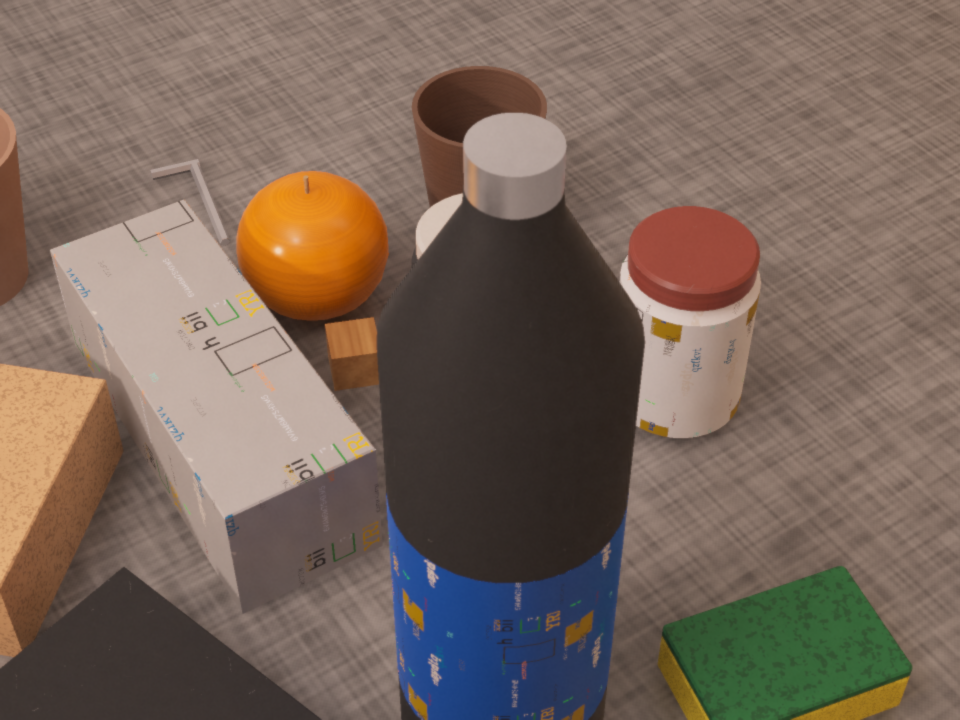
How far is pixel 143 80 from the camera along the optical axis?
996mm

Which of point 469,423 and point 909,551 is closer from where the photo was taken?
point 469,423

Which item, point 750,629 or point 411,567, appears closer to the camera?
point 411,567

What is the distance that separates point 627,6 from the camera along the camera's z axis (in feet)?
3.462

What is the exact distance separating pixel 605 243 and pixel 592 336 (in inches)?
16.32

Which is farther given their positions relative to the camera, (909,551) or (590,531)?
(909,551)

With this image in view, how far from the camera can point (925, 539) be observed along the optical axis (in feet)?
2.438

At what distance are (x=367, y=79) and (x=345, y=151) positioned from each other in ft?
0.243

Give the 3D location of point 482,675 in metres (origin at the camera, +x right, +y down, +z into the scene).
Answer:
(0.001, 0.117, 0.579)

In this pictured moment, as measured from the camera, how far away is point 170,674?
65.1cm

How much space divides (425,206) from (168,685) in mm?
360

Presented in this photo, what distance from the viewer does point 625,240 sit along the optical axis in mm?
891

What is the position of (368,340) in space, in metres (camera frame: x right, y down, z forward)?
(-0.057, -0.010, 0.801)

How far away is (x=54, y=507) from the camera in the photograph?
70.3 cm

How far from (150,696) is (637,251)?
295mm

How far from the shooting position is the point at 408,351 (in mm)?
489

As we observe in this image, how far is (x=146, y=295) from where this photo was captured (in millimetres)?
756
